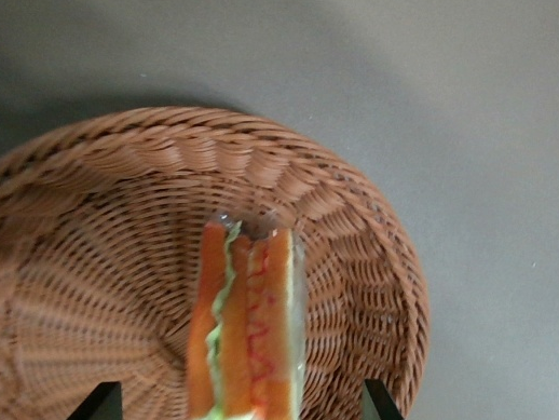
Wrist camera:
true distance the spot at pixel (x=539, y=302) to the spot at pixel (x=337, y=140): 22.9 cm
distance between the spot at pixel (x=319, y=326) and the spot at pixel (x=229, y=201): 10.8 cm
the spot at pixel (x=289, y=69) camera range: 25.7 cm
